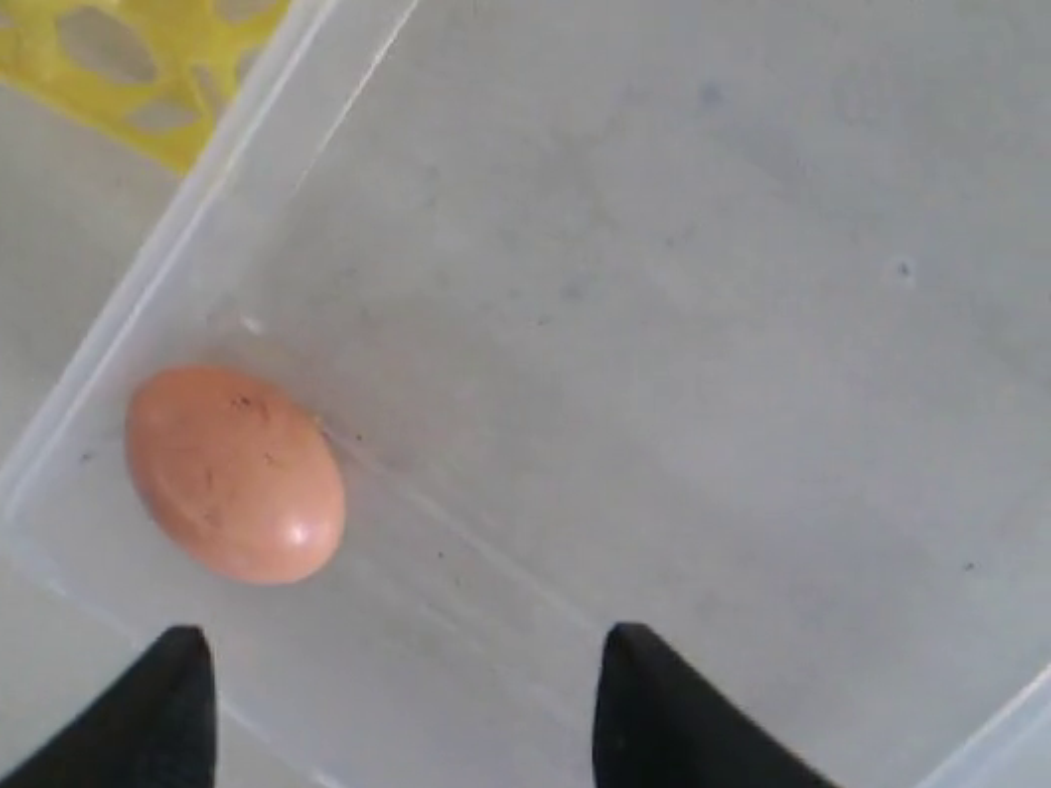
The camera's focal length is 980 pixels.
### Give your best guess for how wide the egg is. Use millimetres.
58 mm

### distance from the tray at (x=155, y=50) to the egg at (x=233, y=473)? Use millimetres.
108 mm

